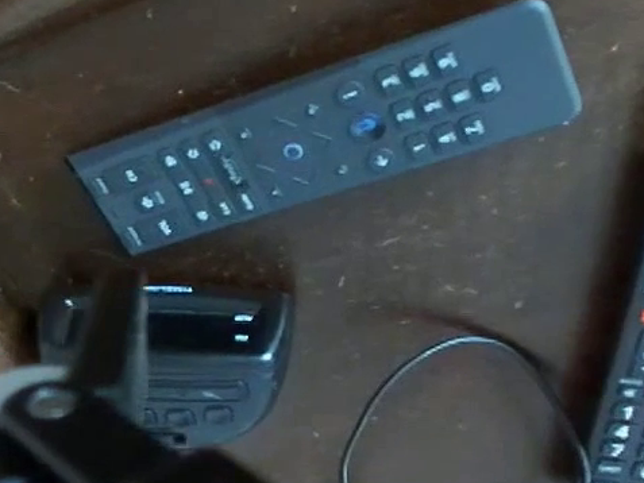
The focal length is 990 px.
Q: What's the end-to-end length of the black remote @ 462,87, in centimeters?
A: 17.0 centimeters
